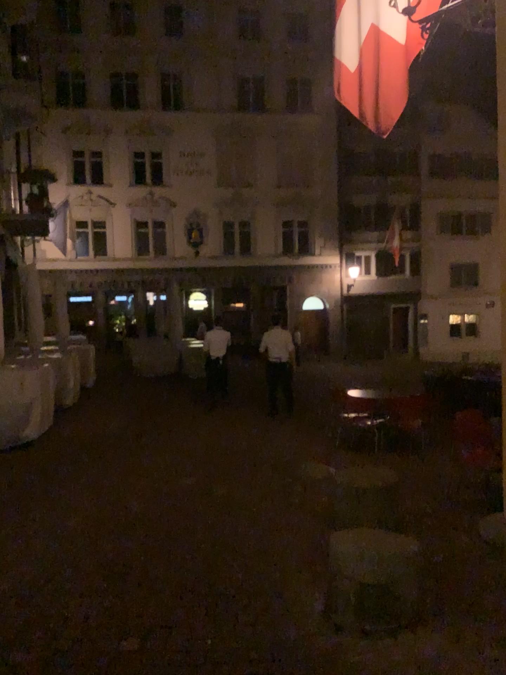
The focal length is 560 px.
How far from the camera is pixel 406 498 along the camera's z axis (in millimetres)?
4539

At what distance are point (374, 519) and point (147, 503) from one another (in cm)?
184

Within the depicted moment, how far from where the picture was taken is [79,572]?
351 cm

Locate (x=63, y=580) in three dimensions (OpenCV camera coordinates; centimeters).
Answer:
(-114, 151, 340)

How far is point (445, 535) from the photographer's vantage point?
4.05 metres

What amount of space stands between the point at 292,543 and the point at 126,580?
1.20 metres

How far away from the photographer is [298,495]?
15.9 ft

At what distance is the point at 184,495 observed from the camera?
15.8 feet

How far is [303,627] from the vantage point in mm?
2938

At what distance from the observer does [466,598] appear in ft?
10.3

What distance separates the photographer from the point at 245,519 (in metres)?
4.40

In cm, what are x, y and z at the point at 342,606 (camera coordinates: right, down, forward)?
(47, 142, 290)

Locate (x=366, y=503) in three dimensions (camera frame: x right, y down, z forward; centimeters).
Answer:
(85, 129, 420)

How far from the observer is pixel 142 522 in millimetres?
4289
